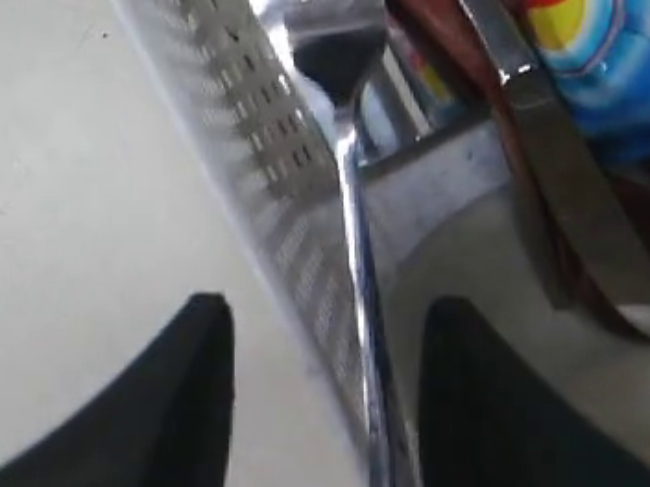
Prompt: Which has the larger distance to the camera, the surface at x=307, y=351 or the surface at x=48, y=475?
A: the surface at x=307, y=351 B: the surface at x=48, y=475
Response: A

Prompt: Is the surface at x=338, y=377 more in the foreground than the surface at x=551, y=290?
A: Yes B: No
Response: A

Prompt: If I'm looking through this camera, how far away is the surface at x=499, y=17?
A: 38.2 cm B: 22.1 cm C: 65.9 cm
Response: B

Prompt: Can you tell how far the surface at x=532, y=419 is from the camera?
A: 4.7 cm B: 2.5 cm C: 8.9 cm
Response: C

Prompt: Distance between the surface at x=124, y=270 and the surface at x=48, y=475 please
A: 12.7 cm B: 23.1 cm
Response: B

Prompt: How far is the surface at x=124, y=270 from where the picture was taken?
A: 135.8 cm B: 14.2 cm C: 30.2 cm D: 64.0 cm
Response: C

Prompt: what is distance between the surface at x=532, y=419 and the surface at x=499, y=17
A: 60.0 cm B: 119.0 cm C: 30.3 cm D: 15.3 cm
Response: D

